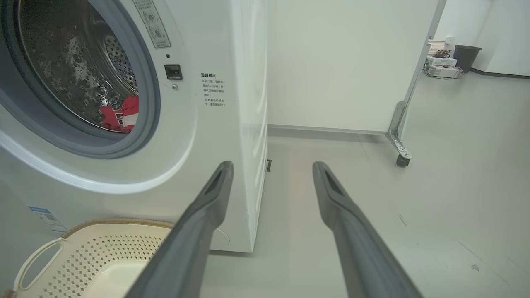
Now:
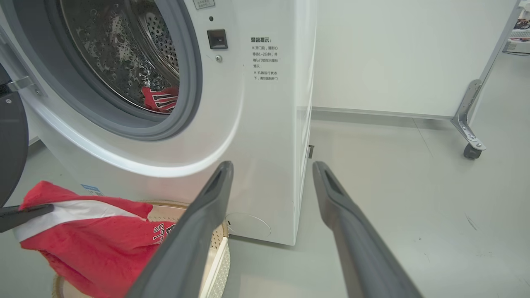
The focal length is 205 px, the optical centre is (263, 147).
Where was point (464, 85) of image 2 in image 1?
[392, 105]
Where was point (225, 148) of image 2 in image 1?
[182, 164]
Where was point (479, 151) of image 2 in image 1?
[408, 160]
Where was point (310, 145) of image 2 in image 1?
[268, 160]
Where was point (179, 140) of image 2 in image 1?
[137, 158]
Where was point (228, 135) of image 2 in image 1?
[184, 152]
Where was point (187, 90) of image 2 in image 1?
[146, 112]
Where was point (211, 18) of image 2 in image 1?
[168, 55]
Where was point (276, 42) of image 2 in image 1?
[221, 77]
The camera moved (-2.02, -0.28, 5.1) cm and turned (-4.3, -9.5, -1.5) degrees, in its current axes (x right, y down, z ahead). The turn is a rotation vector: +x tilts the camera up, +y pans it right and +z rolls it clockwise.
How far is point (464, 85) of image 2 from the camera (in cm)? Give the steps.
In image 1: (392, 105)
Lens distortion: too large to triangulate
Depth by eye ≈ 67.0 cm
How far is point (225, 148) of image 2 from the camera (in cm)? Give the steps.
In image 1: (182, 164)
Lens distortion: small
With the camera's turn undone = (182, 164) rotated by (4.3, 9.5, 1.5) degrees = (219, 147)
Parallax in x = 219 - 225 = -6 px, too small to triangulate
Depth by eye ≈ 31.1 cm
